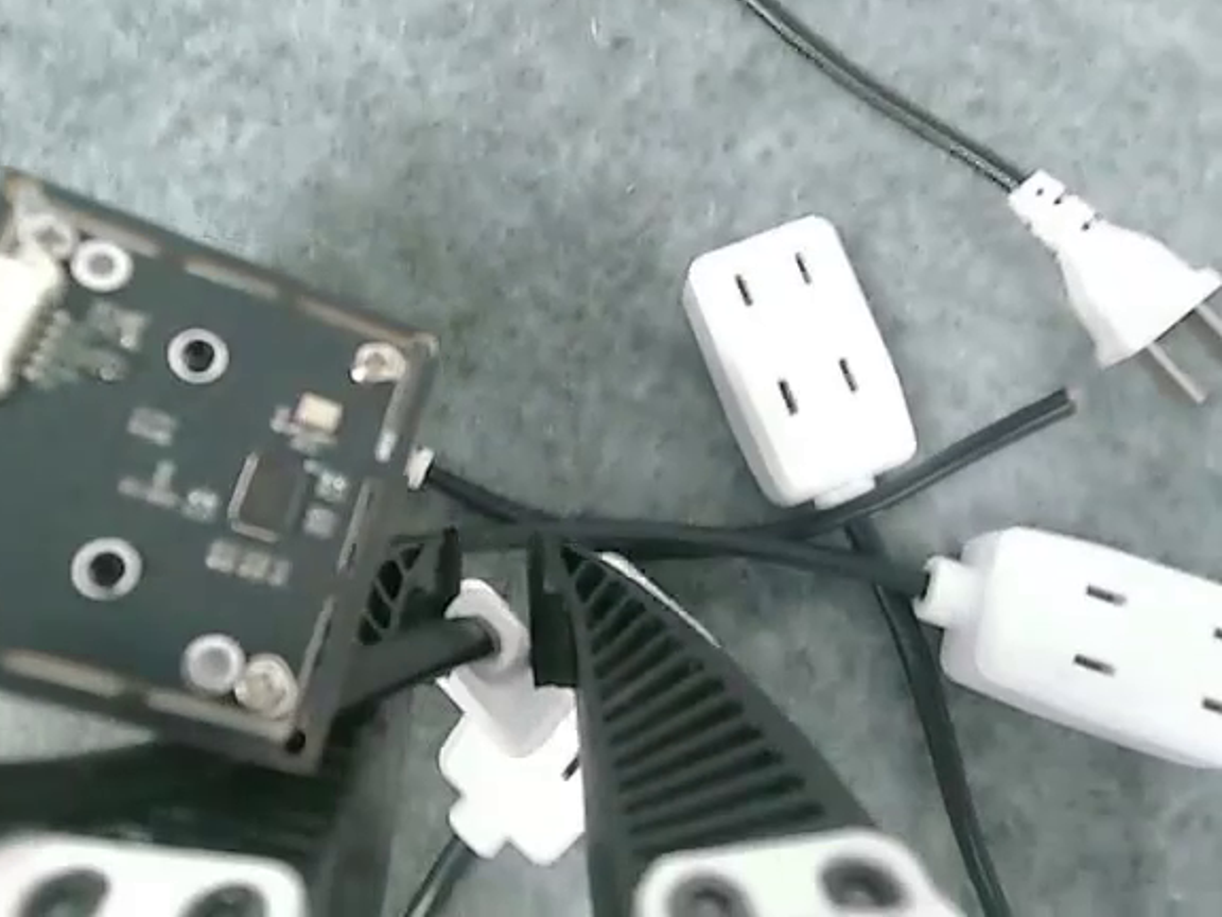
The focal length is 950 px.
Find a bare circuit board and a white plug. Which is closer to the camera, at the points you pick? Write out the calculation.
Bare circuit board: at (141, 440), depth ≈ 8.5 cm
White plug: at (786, 332), depth ≈ 18.1 cm
Comparison: 8.5 < 18.1
Closer: bare circuit board
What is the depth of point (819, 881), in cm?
7.5
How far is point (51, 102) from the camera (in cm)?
22.8
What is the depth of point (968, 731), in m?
0.182
